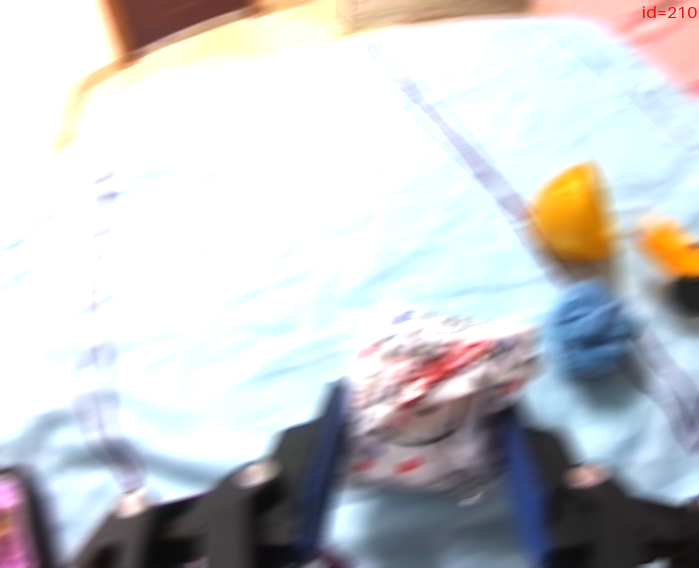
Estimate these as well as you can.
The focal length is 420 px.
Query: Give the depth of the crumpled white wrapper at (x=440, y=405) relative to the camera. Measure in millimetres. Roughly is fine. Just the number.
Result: 93
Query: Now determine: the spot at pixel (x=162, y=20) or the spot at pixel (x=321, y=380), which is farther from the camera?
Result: spot at pixel (x=162, y=20)
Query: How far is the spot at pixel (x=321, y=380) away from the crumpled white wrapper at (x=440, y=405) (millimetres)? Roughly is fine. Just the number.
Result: 68
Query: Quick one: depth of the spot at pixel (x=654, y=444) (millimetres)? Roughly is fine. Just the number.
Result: 116
